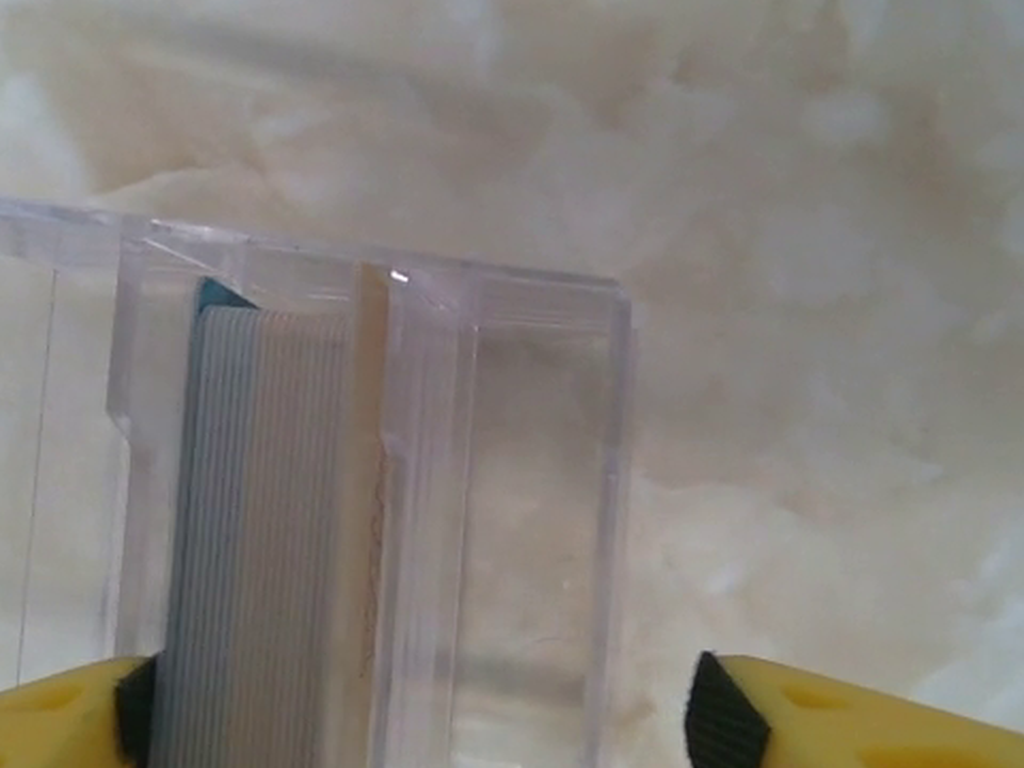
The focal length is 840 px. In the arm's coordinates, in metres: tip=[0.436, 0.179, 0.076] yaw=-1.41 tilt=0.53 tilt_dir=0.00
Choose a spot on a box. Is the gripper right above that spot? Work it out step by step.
Box: at (504, 564)
Where the gripper would land: (397, 592)
Error right in the picture ≈ 0.021 m
Error up in the picture ≈ 0.005 m
Picture right, in the arm's axes = (cos(yaw), sin(yaw)) = (cos(-1.41), sin(-1.41)) = (0.160, -0.987)
Picture up, in the arm's axes = (-sin(yaw), cos(yaw)) = (0.987, 0.160)
Move = error right × picture right + error up × picture up = 0.021 × (0.160, -0.987) + 0.005 × (0.987, 0.160) = (0.008, -0.020) m
Goal = tip + move = (0.436, 0.179) + (0.008, -0.020) = (0.444, 0.159) m
Length of the move = √(0.008² + (-0.020)²) = 0.022 m
Lined up (within 0.02 m)? 0.022 ≥ 0.02, so no
